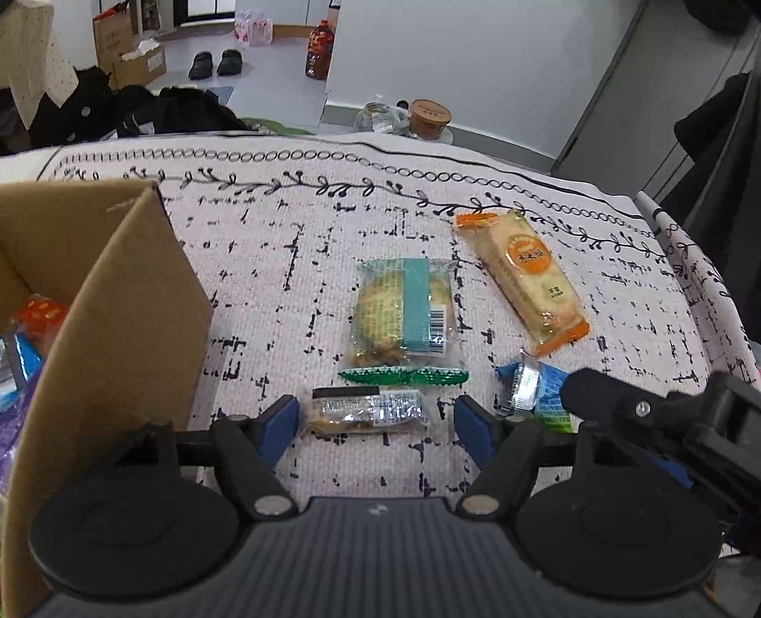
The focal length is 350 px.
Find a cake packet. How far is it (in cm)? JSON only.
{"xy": [405, 340], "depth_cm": 15.6}
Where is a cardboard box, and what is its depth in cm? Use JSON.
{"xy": [114, 219], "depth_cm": 9.9}
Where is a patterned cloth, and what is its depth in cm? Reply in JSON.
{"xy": [276, 222], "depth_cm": 20.9}
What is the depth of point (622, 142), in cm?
78.4
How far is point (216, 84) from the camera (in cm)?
114.7
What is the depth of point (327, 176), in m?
0.232
